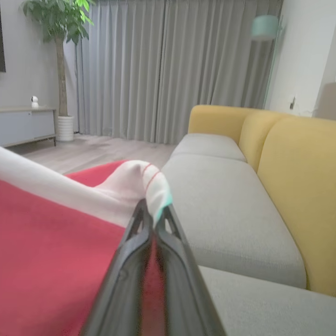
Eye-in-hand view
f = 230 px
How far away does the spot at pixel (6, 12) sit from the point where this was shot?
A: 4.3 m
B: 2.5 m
B: 2.5 m
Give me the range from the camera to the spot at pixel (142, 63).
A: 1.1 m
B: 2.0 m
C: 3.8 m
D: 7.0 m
C: 3.8 m
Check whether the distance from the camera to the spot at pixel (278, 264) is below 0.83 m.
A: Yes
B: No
A: Yes
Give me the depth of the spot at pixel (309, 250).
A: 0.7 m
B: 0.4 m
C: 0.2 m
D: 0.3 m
A: 0.7 m
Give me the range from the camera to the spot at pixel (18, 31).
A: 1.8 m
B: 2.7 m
B: 2.7 m
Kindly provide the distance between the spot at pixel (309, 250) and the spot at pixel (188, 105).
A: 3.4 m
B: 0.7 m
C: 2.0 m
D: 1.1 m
A: 3.4 m
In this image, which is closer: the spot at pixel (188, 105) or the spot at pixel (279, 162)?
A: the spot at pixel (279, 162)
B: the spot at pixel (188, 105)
A: the spot at pixel (279, 162)
